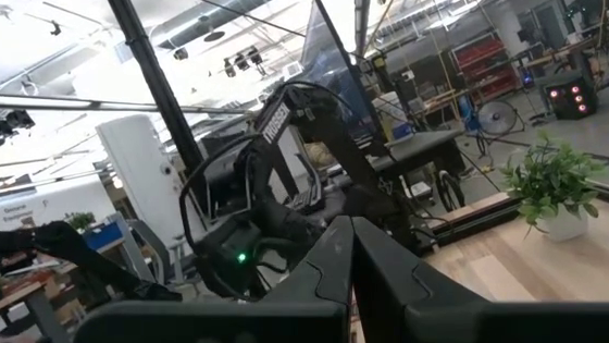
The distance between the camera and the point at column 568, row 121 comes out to 3.89 m.
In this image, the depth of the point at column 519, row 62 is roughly 3.97 m.
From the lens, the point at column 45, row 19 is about 2.96 m away.
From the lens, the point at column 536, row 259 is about 0.55 m away.
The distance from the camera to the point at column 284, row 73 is 4.52 m.
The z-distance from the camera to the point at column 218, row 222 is 0.42 m.
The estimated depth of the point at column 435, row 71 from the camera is 4.15 m.
